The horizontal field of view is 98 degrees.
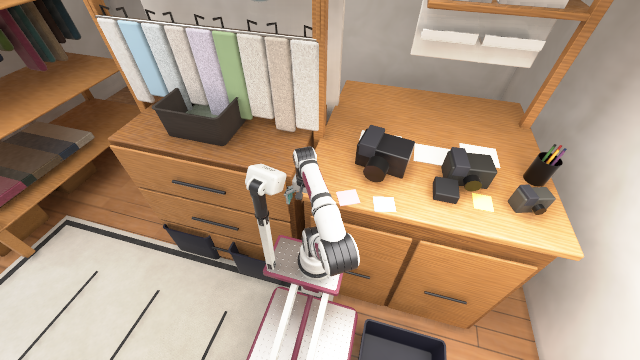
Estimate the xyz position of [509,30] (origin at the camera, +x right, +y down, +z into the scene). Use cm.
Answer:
(96.7, -76.3, 143.1)

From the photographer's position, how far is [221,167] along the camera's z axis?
1416 millimetres

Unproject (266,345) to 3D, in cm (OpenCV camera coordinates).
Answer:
(-29.3, 90.6, 153.4)

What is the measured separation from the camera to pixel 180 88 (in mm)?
1537

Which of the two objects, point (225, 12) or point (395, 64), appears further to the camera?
point (395, 64)

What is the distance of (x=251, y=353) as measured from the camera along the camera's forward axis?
4.941ft

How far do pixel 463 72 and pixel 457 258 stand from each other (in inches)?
98.26

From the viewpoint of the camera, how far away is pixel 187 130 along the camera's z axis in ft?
4.749

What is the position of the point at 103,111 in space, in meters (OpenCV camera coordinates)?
(-2.301, -0.728, 2.979)

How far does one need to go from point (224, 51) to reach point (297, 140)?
1.784 ft

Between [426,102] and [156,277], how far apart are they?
7.362ft

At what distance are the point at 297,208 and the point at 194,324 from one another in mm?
1080

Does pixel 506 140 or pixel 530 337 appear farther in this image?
pixel 530 337

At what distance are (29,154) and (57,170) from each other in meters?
0.247

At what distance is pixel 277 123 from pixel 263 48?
0.390 metres

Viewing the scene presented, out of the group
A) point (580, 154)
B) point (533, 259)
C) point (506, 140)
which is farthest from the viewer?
point (580, 154)

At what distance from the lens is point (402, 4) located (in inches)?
108.54

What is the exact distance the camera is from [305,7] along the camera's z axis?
1.414 meters

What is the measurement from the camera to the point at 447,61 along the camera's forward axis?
9.859 feet

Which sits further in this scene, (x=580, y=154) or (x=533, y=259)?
(x=580, y=154)

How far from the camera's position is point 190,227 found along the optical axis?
1.953 m

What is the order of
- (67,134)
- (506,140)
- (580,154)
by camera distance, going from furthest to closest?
(67,134) → (580,154) → (506,140)

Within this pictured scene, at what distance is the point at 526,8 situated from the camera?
4.069 ft
